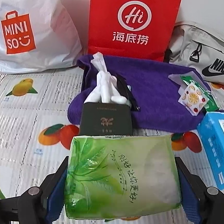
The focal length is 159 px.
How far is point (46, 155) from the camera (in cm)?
24.1
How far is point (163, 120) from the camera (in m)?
0.296
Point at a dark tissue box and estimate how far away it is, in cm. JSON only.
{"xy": [106, 119], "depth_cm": 23.3}
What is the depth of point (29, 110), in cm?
29.0
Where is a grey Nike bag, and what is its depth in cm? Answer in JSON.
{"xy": [208, 54], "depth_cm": 42.3}
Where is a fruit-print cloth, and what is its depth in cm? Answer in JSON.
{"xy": [4, 119], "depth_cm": 26.3}
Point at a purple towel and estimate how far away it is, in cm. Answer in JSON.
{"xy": [151, 96], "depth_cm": 37.7}
